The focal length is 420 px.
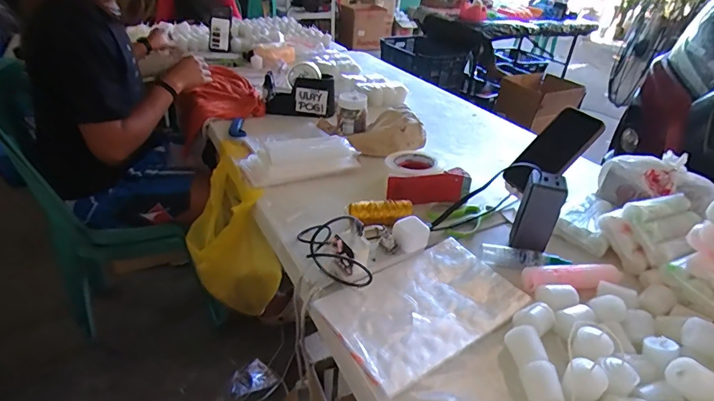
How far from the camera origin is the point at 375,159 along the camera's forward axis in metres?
0.915

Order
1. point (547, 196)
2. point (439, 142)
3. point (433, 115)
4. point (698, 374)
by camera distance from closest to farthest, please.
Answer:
1. point (698, 374)
2. point (547, 196)
3. point (439, 142)
4. point (433, 115)

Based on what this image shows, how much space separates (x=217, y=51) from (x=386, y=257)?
1.457 metres

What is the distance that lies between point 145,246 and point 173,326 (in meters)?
0.408

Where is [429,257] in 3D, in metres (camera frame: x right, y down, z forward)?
(0.109, 0.086, 0.630)

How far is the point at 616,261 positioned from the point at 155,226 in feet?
3.483

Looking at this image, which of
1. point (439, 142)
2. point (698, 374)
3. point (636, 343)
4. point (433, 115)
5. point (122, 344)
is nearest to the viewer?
point (698, 374)

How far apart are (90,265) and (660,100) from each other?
5.902 ft

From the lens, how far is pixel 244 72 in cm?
152.5

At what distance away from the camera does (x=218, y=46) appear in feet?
5.639

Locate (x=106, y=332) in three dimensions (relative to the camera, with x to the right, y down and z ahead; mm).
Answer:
(-813, 428, 1365)

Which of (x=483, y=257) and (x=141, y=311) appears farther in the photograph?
(x=141, y=311)

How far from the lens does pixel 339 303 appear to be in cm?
54.1

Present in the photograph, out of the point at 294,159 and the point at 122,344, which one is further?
the point at 122,344

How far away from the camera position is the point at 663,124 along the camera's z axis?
4.113 ft

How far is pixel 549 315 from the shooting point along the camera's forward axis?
20.89 inches

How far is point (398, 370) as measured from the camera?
0.459 m

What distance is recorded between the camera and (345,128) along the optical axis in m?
1.001

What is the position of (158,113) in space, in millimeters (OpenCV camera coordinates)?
(-506, -222, 1071)

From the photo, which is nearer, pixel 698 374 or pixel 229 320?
pixel 698 374

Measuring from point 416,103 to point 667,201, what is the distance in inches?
29.59

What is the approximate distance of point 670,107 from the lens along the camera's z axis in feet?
4.135

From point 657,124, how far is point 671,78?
18.4 cm
